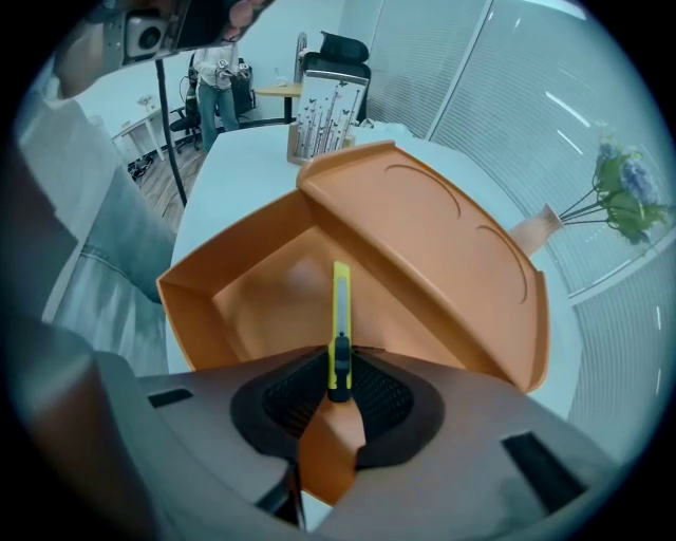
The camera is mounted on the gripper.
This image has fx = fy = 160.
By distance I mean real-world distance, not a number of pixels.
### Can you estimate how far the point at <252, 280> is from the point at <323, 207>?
~9.0 cm

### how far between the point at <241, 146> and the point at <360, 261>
~35.3 cm

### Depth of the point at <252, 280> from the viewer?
~13.4 cm

